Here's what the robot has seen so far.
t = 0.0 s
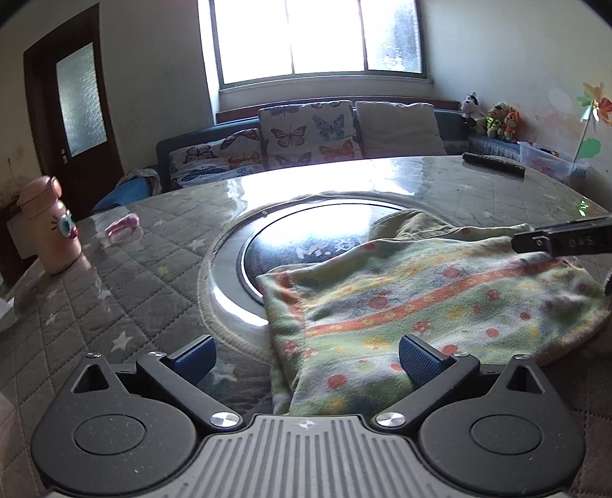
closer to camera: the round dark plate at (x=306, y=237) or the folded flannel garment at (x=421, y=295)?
The folded flannel garment

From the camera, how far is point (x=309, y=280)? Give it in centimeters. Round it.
23 centimeters

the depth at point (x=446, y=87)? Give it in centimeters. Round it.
206 centimeters

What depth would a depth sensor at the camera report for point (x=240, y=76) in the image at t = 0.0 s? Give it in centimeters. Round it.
214 centimeters

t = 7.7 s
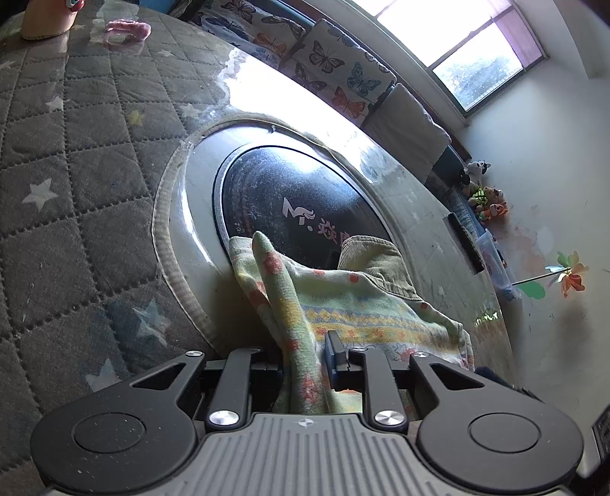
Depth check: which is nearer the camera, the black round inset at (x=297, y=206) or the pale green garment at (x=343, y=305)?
The pale green garment

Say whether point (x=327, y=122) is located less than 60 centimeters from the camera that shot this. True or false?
True

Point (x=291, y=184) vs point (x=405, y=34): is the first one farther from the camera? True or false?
False

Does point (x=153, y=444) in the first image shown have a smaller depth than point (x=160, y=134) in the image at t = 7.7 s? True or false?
True

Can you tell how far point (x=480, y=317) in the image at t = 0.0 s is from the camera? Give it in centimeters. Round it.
16 centimeters

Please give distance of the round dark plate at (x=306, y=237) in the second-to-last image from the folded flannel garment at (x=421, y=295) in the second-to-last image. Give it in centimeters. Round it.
17 centimeters

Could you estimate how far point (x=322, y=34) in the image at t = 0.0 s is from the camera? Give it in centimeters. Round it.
201 centimeters

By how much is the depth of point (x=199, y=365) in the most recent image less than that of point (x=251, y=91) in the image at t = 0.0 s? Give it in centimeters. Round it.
202 centimeters

